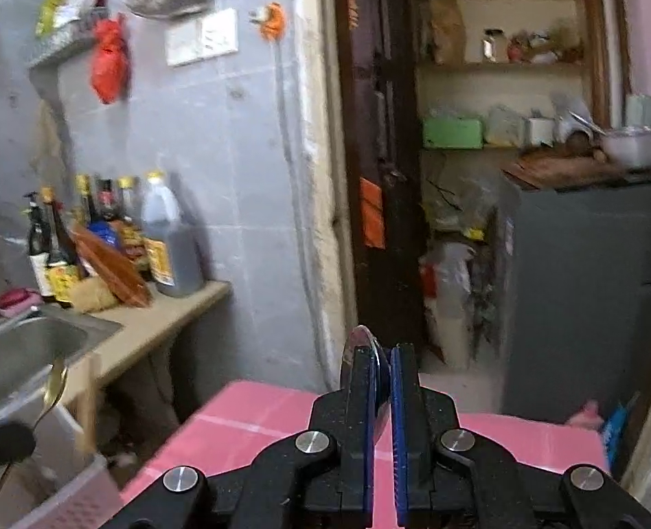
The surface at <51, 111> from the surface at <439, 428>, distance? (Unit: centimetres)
~120.6 centimetres
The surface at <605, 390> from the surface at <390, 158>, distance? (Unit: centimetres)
~106.7 centimetres
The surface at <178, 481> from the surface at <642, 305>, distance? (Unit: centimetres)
~121.5 centimetres
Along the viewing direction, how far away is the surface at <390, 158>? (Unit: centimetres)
~146.4 centimetres
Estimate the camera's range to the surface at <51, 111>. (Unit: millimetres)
~907 millimetres
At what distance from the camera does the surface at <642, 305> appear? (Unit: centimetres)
~90.5 centimetres
